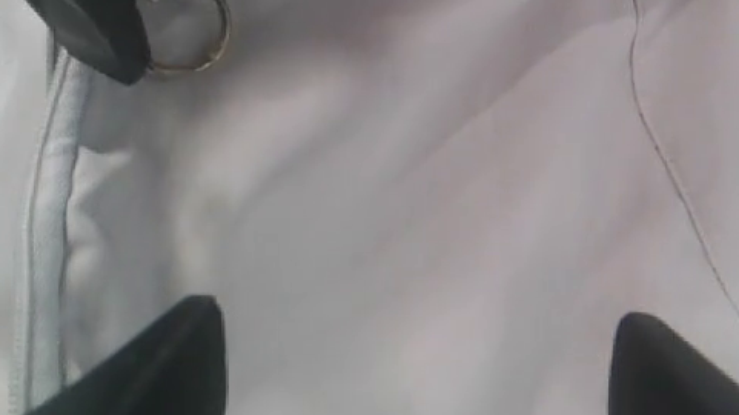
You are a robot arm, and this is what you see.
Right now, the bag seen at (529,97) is 17.4 centimetres from the gripper tips.
